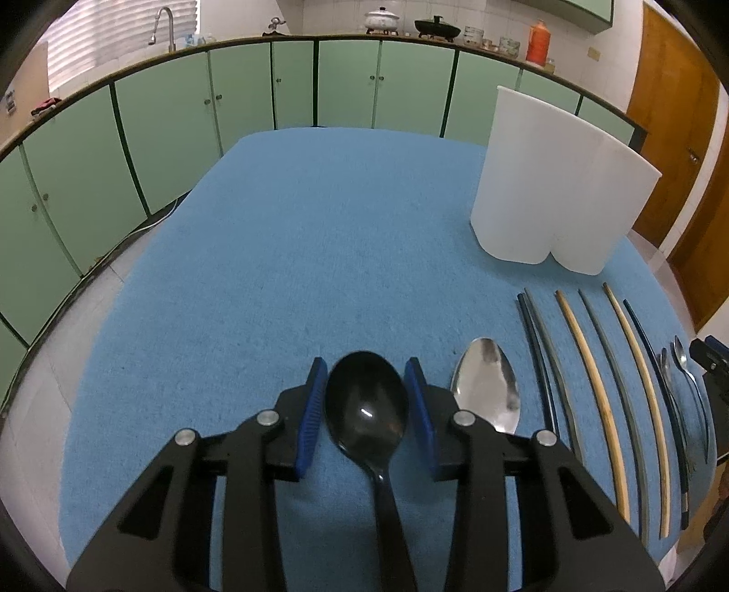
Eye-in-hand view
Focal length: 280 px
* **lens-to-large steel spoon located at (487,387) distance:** 11.5 cm.
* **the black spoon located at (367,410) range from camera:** 10.3 cm.
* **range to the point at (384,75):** 132.6 cm.
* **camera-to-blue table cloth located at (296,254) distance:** 18.5 cm.
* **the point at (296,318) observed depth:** 15.2 cm.
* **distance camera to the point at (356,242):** 19.6 cm.
